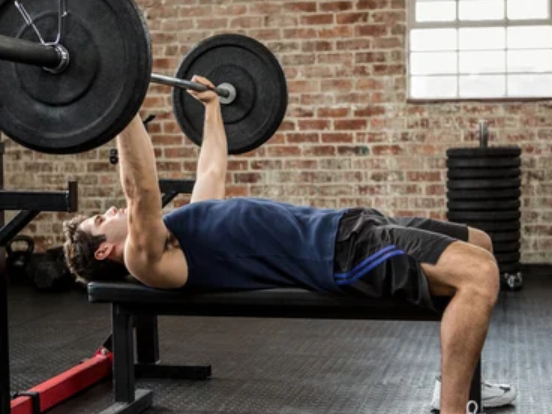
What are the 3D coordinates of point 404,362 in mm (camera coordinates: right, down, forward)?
(463, 560, 3380)

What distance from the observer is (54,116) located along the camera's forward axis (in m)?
2.12

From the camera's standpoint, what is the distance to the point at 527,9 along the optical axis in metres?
5.59

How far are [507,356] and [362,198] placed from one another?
2388 mm

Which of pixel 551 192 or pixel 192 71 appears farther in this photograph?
pixel 551 192

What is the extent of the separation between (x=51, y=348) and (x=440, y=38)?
3121 mm

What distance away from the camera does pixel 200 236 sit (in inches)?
95.3

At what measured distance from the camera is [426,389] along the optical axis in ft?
9.78

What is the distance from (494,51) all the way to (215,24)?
1.71 m

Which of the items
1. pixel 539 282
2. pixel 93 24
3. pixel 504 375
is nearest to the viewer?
pixel 93 24

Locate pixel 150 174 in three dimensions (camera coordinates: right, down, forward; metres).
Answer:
(-0.29, -0.07, 2.21)

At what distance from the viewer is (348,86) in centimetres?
573

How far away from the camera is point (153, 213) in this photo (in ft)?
7.39

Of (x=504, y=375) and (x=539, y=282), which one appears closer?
(x=504, y=375)

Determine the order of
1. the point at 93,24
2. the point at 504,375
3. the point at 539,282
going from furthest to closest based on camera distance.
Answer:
the point at 539,282 > the point at 504,375 > the point at 93,24

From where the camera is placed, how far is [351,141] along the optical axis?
18.9ft

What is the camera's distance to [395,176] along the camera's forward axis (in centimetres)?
570

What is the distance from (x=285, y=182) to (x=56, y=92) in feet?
12.4

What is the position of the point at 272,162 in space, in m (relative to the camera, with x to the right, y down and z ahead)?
(-0.02, -0.27, 5.85)

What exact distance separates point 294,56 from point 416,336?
2.45m

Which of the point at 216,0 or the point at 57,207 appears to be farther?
the point at 216,0

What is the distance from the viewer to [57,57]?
2.09 m

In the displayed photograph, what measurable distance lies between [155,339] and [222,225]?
0.98 meters
